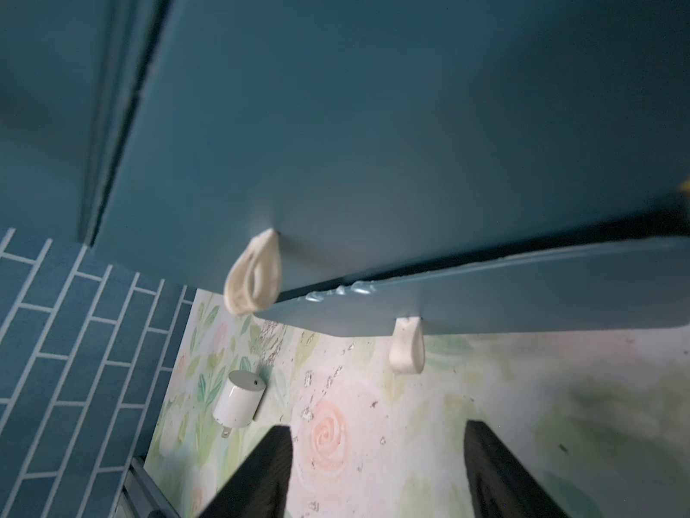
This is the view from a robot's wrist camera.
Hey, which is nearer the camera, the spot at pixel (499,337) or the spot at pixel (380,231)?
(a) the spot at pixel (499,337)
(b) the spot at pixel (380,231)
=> (b) the spot at pixel (380,231)
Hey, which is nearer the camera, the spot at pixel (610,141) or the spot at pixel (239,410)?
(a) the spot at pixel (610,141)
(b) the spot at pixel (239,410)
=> (a) the spot at pixel (610,141)
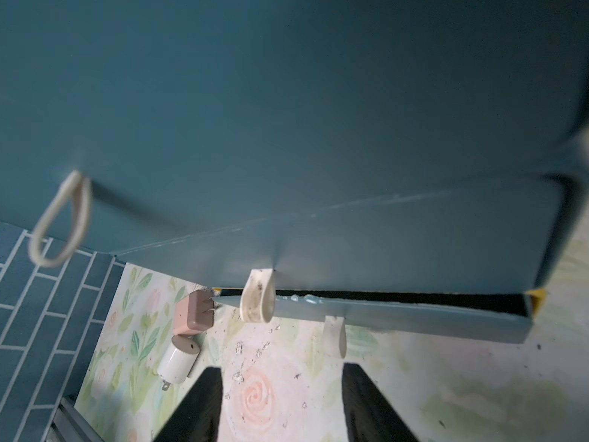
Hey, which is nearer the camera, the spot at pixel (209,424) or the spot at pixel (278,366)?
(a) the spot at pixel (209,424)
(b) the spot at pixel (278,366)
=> (a) the spot at pixel (209,424)
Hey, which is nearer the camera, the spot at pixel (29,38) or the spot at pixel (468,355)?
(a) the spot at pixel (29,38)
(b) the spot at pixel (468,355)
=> (a) the spot at pixel (29,38)
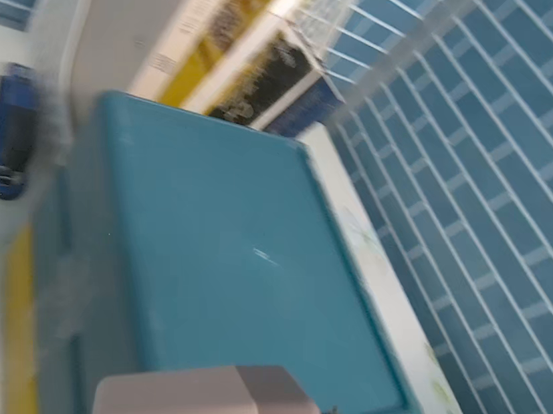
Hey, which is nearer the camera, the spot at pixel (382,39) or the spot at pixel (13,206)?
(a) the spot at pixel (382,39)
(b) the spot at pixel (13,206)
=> (b) the spot at pixel (13,206)
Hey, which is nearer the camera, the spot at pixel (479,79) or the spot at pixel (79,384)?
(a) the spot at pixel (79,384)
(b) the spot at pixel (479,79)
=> (a) the spot at pixel (79,384)
